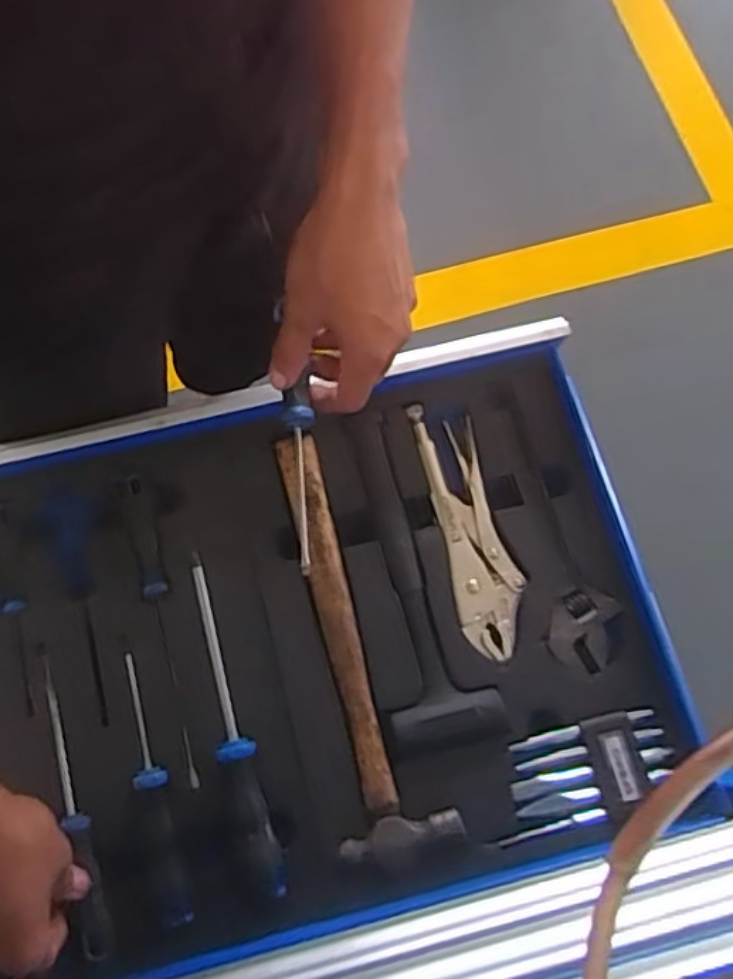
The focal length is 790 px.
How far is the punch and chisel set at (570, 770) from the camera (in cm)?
60.7
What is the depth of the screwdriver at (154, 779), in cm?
58.3
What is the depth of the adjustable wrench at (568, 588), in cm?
66.1
